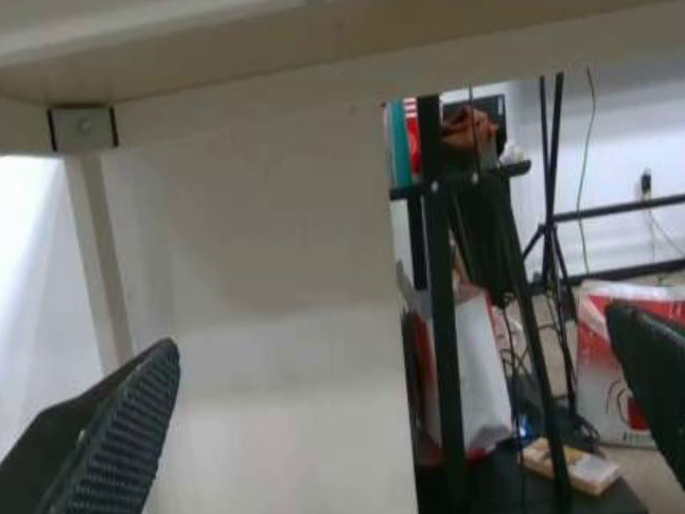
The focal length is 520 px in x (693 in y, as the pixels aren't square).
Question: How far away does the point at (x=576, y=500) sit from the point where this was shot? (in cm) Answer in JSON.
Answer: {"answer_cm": 99.7}

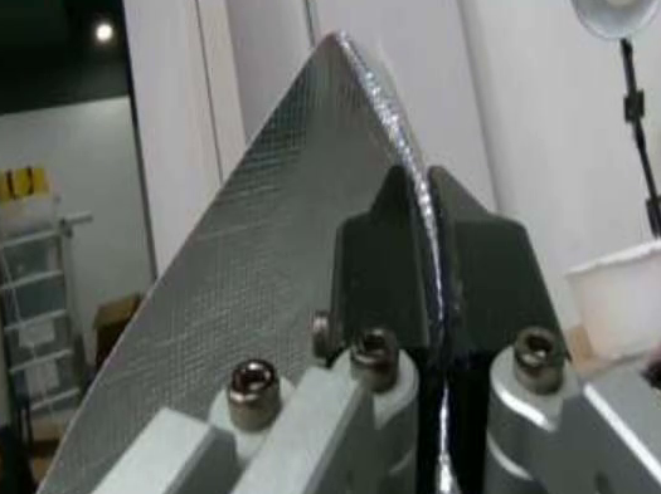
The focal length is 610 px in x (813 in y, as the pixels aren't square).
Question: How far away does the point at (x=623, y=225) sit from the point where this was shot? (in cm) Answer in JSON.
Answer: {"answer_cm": 118.6}

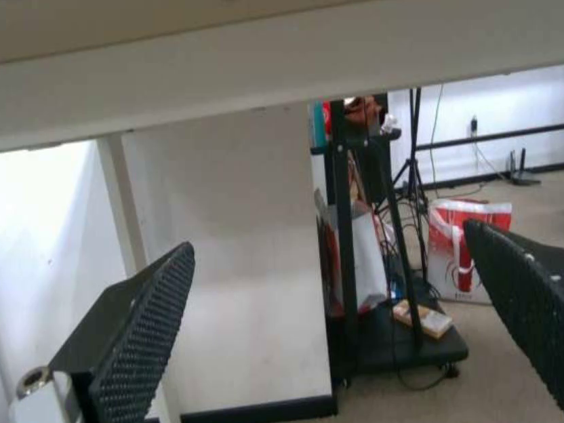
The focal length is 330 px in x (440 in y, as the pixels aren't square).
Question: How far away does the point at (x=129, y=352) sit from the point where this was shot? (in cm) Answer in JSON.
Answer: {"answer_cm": 7.6}

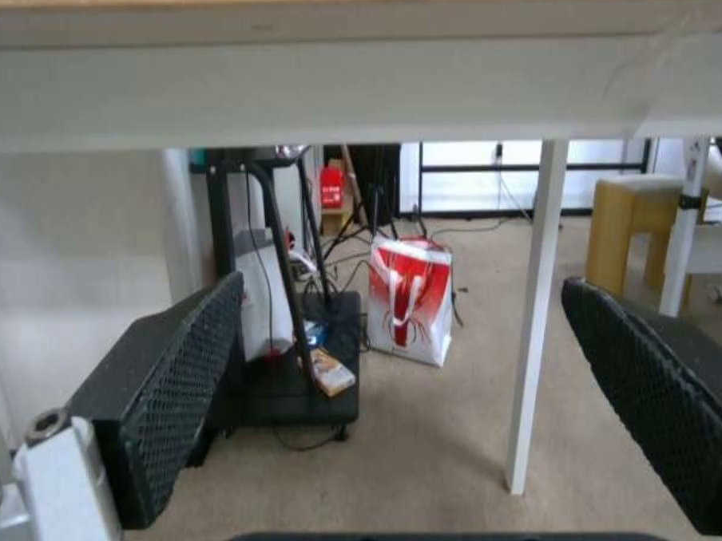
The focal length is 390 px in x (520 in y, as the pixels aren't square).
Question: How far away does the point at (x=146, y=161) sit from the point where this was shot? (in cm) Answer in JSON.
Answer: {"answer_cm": 84.3}

